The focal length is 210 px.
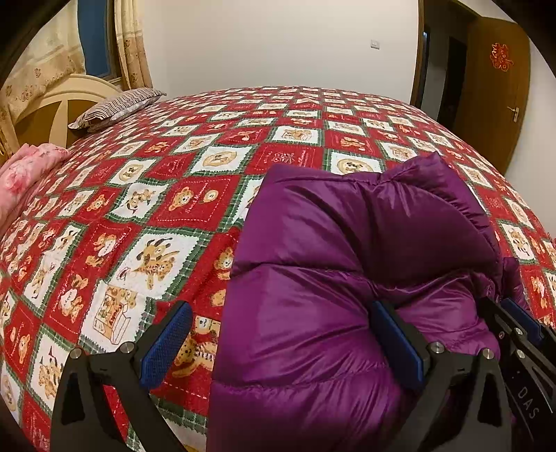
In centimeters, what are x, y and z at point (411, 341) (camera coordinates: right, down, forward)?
(5.2, 4.0, 6.6)

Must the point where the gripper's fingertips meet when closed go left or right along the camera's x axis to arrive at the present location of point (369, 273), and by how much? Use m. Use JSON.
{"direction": "right", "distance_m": 0.050}

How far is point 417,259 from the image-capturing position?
0.100 m

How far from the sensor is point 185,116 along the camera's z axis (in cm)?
52.8

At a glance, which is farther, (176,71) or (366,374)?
(176,71)

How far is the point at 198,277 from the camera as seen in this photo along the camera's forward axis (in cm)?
15.7

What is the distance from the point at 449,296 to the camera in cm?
9.2

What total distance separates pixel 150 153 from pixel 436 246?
46.3cm

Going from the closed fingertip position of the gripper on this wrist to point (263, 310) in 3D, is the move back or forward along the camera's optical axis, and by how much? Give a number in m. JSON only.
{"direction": "back", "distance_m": 0.044}

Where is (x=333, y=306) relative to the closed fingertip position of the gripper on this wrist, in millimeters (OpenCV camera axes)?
(25, -4, -36)

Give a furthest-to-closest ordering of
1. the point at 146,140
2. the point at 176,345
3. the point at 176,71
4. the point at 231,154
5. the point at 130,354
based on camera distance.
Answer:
the point at 176,71
the point at 146,140
the point at 231,154
the point at 176,345
the point at 130,354

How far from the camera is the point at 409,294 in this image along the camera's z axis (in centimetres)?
10.2

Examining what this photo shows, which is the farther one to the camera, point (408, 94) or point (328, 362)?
point (408, 94)

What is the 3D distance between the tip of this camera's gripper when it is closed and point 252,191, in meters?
0.136

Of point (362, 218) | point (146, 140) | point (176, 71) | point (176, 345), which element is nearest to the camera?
point (176, 345)

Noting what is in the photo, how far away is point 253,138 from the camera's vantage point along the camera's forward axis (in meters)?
0.332

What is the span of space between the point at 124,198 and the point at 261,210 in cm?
25.8

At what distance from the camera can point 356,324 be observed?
0.093 m

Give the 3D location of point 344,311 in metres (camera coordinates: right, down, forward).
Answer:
(0.030, 0.034, 0.094)

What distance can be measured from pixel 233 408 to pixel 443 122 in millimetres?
4334

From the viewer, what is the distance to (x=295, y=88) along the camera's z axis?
83.8 cm

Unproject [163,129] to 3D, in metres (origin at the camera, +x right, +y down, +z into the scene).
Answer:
(-0.316, -0.298, 0.460)

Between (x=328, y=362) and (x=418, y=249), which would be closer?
(x=328, y=362)

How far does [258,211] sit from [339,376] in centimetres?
9.1

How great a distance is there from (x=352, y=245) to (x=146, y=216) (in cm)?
22.8

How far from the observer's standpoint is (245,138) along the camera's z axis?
334mm

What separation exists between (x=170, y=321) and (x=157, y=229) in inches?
5.82
